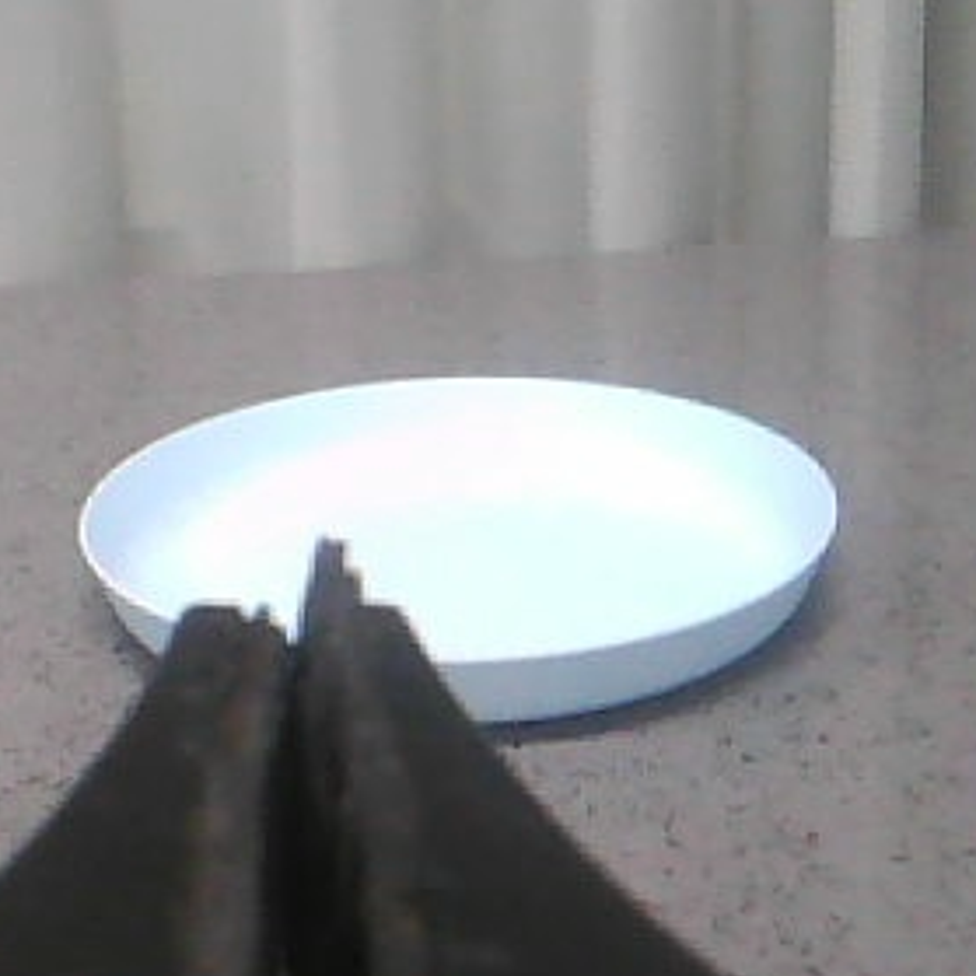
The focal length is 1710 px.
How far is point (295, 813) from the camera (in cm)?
10.5
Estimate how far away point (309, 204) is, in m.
0.752
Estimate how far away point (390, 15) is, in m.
0.734
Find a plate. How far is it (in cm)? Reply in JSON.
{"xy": [589, 543], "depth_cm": 44.3}
